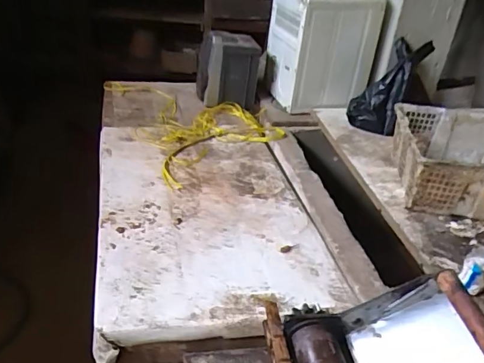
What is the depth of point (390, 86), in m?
1.49
